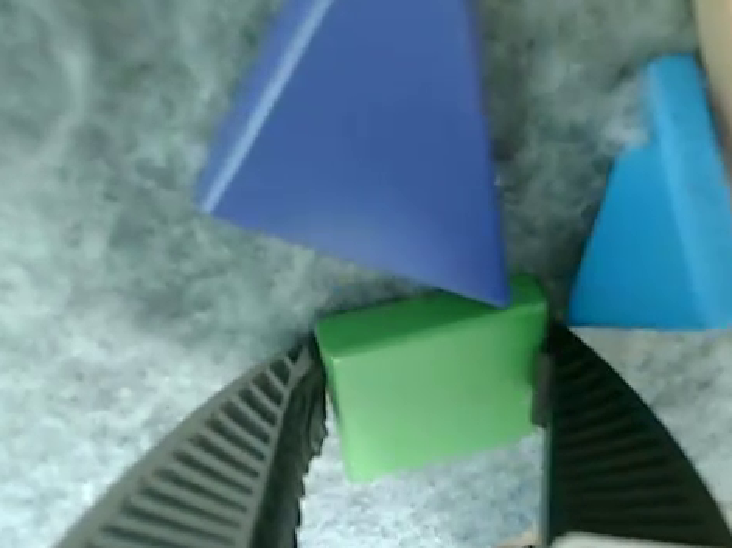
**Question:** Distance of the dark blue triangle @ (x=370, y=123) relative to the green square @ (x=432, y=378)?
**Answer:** The estimated distance from the dark blue triangle @ (x=370, y=123) to the green square @ (x=432, y=378) is 2 in.

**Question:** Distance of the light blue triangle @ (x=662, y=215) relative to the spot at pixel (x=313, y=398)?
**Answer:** The estimated distance from the light blue triangle @ (x=662, y=215) to the spot at pixel (x=313, y=398) is 2 in.

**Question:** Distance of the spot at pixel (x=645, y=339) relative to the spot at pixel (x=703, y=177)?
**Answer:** The estimated distance from the spot at pixel (x=645, y=339) to the spot at pixel (x=703, y=177) is 2 in.

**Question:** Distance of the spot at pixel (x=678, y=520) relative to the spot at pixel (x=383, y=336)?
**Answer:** The estimated distance from the spot at pixel (x=678, y=520) to the spot at pixel (x=383, y=336) is 2 in.

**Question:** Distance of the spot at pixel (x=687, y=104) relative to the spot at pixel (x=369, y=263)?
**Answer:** The estimated distance from the spot at pixel (x=687, y=104) to the spot at pixel (x=369, y=263) is 2 in.

